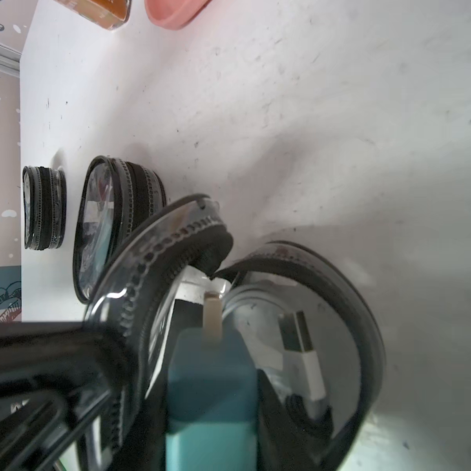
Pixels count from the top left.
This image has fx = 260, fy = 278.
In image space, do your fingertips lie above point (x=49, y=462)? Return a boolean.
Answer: True
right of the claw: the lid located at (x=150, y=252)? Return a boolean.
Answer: False
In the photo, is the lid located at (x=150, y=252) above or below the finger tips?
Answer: Above
